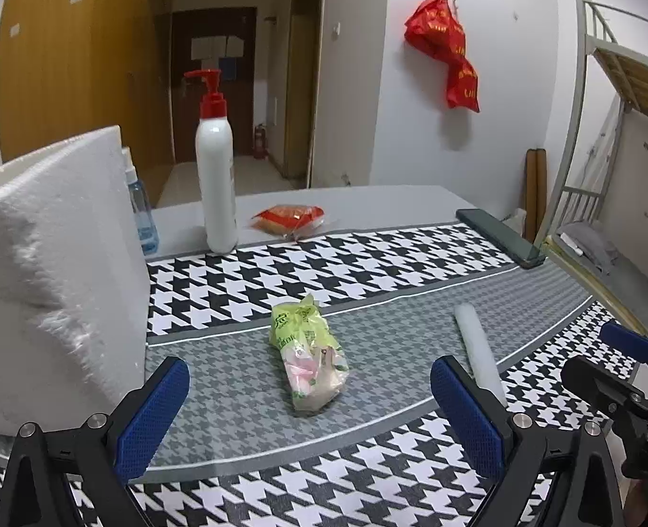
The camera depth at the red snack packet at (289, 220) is 34.9 cm.
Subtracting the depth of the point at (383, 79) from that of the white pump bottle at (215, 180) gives -84.6 cm.
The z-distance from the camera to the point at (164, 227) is 36.0 cm.
